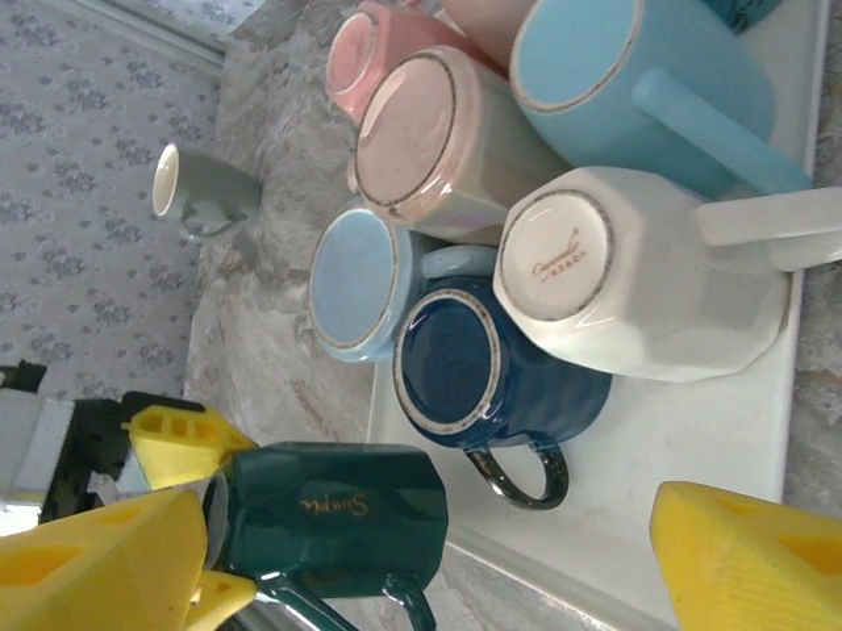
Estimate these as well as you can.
Keeping the camera still, which direction would the white mug located at column 629, row 276 have to move to be centred left-to-right in the image? Answer left or right.
left
Of the two objects the pink mug located at column 378, row 36 and the light blue mug located at column 372, row 268, which is at the smaller distance from the gripper's fingertips?
the light blue mug
In this photo, which way must the pink mug located at column 378, row 36 travel vertically to reach the dark green mug located at column 313, row 519: up or down?
down
Determine whether the gripper fingers lie to the left or right of the dark green mug located at column 313, row 519 in image coordinates.
right
